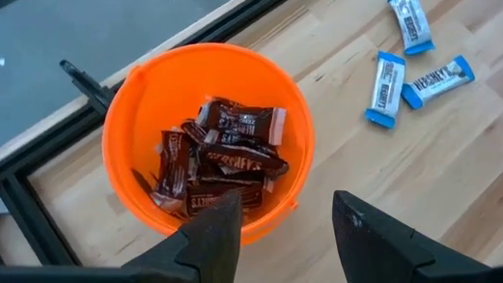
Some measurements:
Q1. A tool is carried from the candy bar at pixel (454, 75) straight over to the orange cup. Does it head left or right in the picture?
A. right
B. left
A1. B. left

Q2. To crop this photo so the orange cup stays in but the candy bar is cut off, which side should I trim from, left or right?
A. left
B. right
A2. B. right

